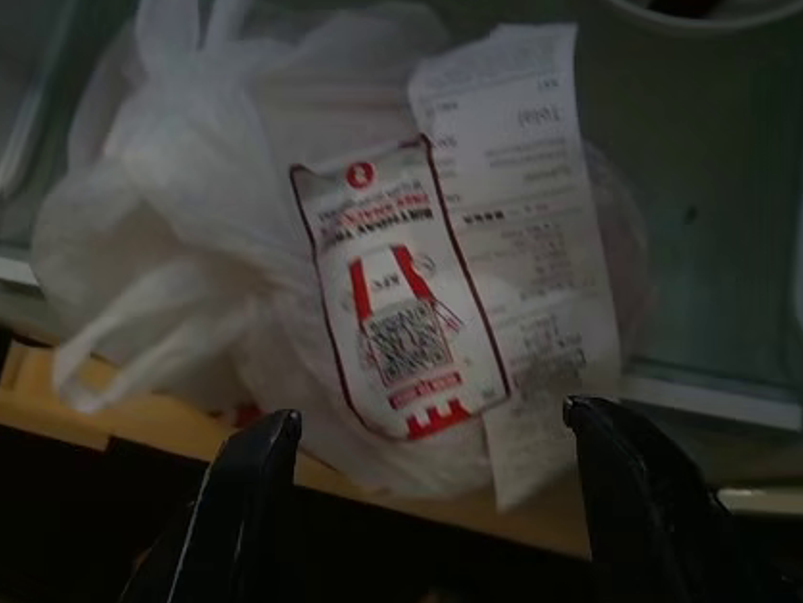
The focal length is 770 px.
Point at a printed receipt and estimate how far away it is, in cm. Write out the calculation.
Position in the image: (492, 102)
Endpoints: (489, 37), (550, 479)
Apparent size = √((550 - 489)² + (479 - 37)²) = 446 px
True size ≈ 16.7 cm
Distance from the camera = focal length × true size / apparent size = 770 × 16.7 / 446 = 28.8 cm
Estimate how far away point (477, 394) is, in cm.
27.3
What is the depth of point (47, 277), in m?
0.294
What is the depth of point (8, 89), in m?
0.453
